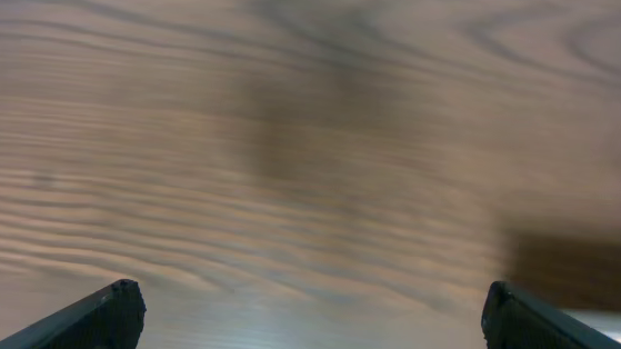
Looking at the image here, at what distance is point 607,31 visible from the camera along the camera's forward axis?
338 mm

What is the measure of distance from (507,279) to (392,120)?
15.8 cm

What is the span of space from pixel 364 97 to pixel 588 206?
8.24 inches

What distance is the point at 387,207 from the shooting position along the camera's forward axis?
29.5 cm

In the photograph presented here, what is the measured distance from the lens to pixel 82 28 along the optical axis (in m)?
0.32

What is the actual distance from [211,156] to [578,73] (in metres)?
0.34

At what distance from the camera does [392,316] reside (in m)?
0.28

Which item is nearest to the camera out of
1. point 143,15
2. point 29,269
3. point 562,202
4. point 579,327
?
point 579,327

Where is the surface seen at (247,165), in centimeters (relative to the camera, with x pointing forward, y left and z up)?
(29.7, 5.2, 0.8)

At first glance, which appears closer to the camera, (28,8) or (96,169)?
(96,169)

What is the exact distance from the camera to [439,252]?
0.29 meters

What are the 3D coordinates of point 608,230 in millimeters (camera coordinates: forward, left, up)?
(298, -248, -47)

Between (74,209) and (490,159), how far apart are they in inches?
13.55

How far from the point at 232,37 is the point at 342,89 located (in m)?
0.11

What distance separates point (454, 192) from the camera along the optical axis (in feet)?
0.98

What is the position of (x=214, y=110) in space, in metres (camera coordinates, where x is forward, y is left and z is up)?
(0.306, 0.081, 0.054)

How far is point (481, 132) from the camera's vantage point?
12.27 inches

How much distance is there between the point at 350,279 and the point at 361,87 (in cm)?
16.2

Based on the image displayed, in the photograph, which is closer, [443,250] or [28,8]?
[443,250]

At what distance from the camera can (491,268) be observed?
28.8 centimetres

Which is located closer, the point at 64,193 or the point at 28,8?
the point at 64,193

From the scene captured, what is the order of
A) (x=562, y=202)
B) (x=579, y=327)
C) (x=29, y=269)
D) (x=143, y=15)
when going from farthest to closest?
(x=143, y=15) → (x=562, y=202) → (x=29, y=269) → (x=579, y=327)

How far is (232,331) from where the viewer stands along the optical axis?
27.0 cm
